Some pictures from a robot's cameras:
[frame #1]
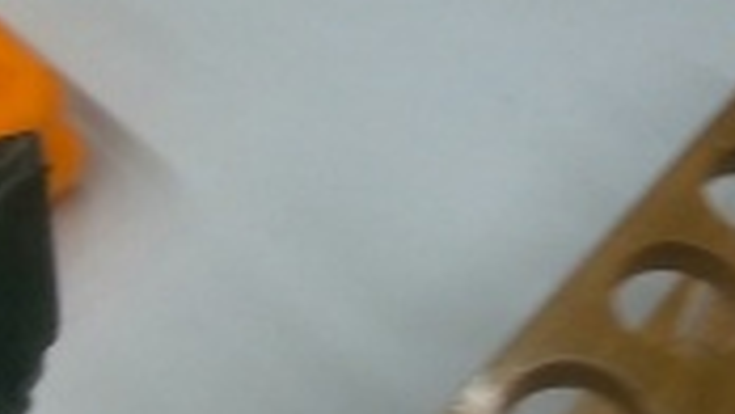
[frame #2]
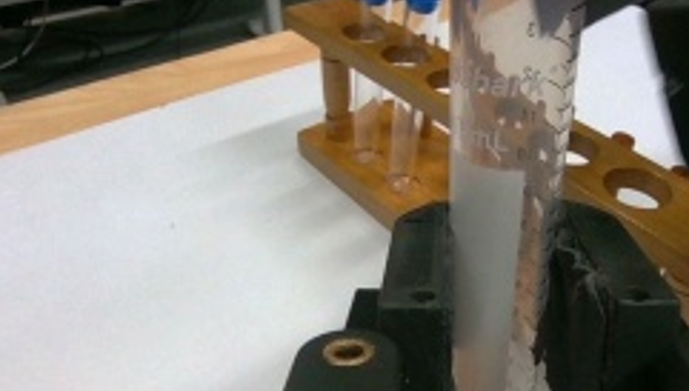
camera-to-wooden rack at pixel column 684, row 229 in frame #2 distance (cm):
17
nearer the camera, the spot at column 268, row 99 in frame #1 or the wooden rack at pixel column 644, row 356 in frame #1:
wooden rack at pixel column 644, row 356 in frame #1
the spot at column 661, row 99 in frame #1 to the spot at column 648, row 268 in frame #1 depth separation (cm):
14
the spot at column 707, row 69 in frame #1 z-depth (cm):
31
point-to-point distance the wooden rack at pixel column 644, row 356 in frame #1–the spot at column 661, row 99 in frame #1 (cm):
17
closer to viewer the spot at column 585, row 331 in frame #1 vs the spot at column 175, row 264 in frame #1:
spot at column 585, row 331 in frame #1
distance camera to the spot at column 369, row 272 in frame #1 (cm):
26
